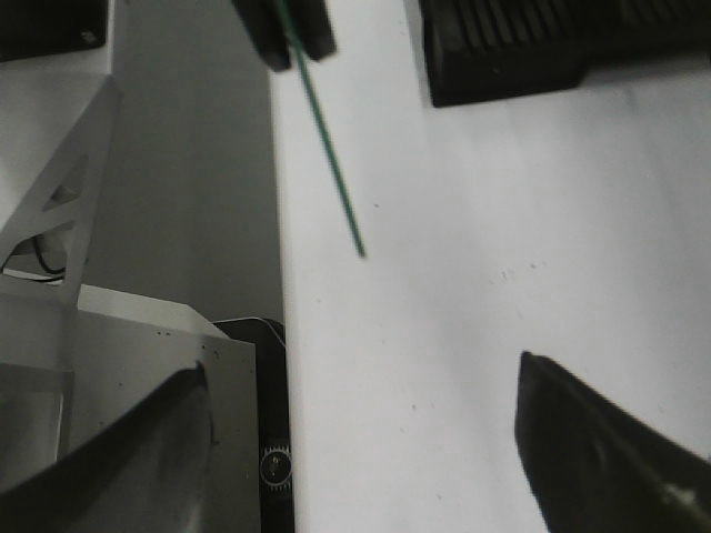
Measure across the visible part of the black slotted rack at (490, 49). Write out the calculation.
Real size ≈ 14.3 cm
Opposite edges: (426, 53), (659, 53)
Size in pixels = 659 − 426 = 233 px
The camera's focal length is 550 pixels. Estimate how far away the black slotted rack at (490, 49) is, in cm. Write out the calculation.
Distance = focal length × real size ÷ size in pixels = 550 × 14.3 ÷ 233 = 33.8 cm
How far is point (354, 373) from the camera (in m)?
0.290
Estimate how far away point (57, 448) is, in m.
0.473
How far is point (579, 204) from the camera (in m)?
0.321
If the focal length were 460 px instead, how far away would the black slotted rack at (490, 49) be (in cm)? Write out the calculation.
Distance = focal length × real size ÷ size in pixels = 460 × 14.3 ÷ 233 = 28.2 cm
